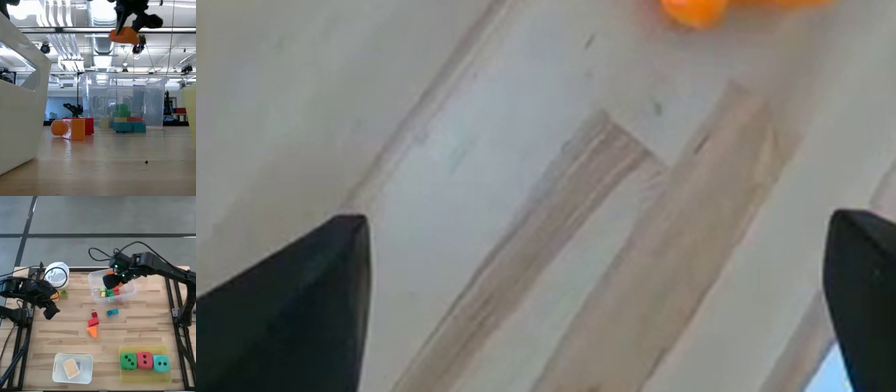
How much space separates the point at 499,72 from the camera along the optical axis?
0.34m

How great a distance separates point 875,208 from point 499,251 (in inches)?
6.87

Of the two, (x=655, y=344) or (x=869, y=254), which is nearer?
(x=869, y=254)

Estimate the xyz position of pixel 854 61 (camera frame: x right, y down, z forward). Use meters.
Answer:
(0.137, -0.061, 0.393)

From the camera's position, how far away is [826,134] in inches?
15.34

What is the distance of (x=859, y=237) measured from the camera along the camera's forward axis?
0.10 metres

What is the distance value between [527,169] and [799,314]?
0.14 meters

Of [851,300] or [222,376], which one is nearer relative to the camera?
[222,376]

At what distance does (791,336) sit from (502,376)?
0.13 metres

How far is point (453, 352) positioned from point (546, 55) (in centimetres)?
11.9

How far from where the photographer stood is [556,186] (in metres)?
0.35

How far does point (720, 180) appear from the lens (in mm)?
373

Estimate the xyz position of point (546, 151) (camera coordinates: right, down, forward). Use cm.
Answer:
(0.0, -1.8, 34.7)

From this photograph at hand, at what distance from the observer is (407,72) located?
12.91 inches

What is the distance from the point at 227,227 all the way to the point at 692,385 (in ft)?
0.64

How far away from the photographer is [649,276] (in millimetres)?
364

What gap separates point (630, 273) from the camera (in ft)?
1.19

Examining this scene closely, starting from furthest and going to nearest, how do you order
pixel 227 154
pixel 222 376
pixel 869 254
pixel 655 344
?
pixel 655 344 → pixel 227 154 → pixel 869 254 → pixel 222 376

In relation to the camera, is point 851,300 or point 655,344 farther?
point 655,344

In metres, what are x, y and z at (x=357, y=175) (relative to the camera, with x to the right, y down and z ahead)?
(-0.069, -0.008, 0.324)

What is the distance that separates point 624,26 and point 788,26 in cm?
7.8

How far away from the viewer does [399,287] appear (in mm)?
331

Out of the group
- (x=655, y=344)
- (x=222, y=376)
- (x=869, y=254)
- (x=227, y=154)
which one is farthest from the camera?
(x=655, y=344)
